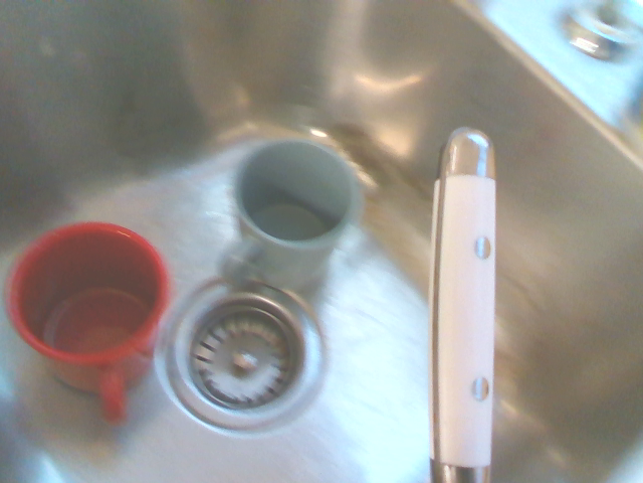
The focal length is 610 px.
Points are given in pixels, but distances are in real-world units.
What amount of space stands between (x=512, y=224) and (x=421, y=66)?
0.423ft

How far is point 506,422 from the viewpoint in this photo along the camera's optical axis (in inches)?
17.63

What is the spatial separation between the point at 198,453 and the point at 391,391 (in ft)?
0.463

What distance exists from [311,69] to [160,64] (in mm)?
122

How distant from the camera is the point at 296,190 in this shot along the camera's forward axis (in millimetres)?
481

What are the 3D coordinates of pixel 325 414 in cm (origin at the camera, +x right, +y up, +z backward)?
(0.2, -12.5, -43.2)

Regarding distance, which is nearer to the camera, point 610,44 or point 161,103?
point 610,44

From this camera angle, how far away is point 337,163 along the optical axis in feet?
1.443

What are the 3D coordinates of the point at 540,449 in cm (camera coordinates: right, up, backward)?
(15.0, -14.7, -42.5)

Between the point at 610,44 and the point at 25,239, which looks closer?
the point at 610,44

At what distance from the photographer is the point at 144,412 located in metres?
0.417

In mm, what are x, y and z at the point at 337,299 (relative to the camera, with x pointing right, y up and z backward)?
(11, -49, -473)

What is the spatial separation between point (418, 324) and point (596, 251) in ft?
0.473

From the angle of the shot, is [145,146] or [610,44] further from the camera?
[145,146]

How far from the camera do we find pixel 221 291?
46.7cm

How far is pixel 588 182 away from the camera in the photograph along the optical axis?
0.367 meters

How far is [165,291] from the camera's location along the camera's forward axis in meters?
0.380

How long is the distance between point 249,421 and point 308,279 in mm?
110

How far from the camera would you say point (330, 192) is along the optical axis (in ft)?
1.525

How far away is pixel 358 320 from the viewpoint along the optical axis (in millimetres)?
467

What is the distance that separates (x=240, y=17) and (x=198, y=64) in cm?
4.9
